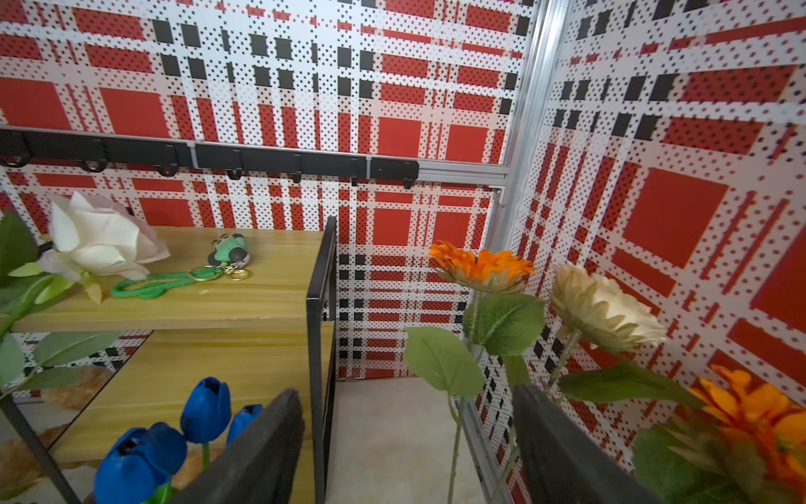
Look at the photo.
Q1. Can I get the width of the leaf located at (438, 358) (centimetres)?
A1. Close to 4.9 cm.

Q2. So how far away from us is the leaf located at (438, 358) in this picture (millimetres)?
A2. The leaf located at (438, 358) sits about 250 mm away.

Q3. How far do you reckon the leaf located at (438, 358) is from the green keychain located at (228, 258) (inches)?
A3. Around 10.5 in.

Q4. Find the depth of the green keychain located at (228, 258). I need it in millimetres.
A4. It's 335 mm away.

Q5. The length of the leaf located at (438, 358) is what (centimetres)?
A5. I make the leaf located at (438, 358) about 8.3 cm.

